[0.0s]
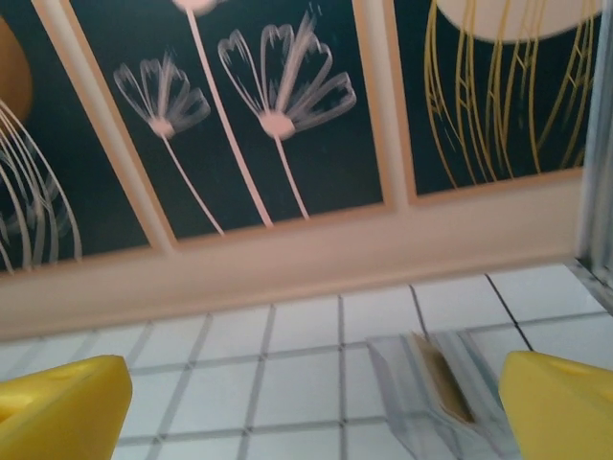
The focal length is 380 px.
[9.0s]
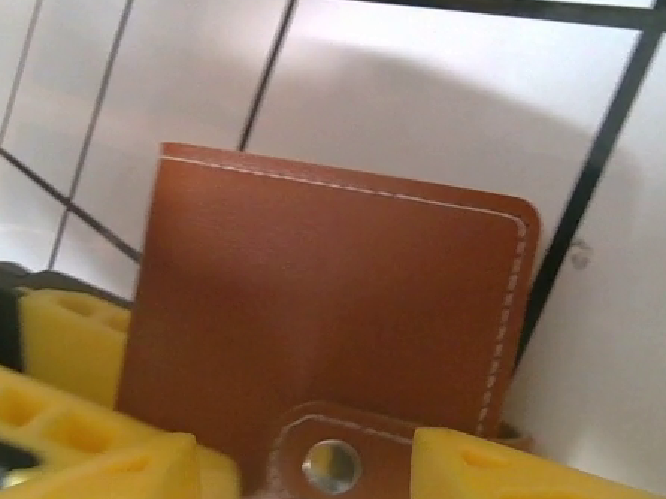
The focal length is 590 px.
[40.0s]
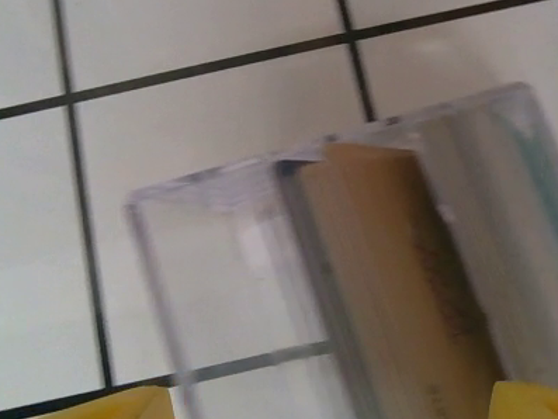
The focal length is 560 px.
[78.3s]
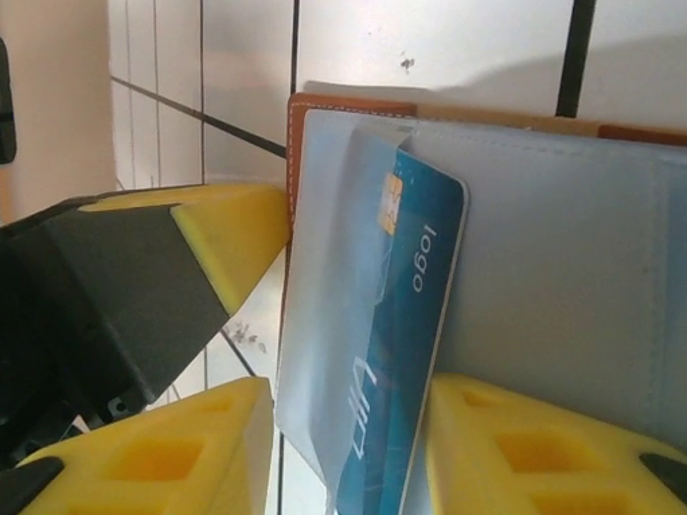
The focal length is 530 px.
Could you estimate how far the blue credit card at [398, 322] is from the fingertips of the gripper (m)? 0.019 metres.
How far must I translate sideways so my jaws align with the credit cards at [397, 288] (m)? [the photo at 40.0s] Right by 0.014 metres.
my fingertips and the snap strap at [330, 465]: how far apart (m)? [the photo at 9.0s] 0.013 metres.
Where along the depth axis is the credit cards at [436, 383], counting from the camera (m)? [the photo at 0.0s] 0.311 metres.
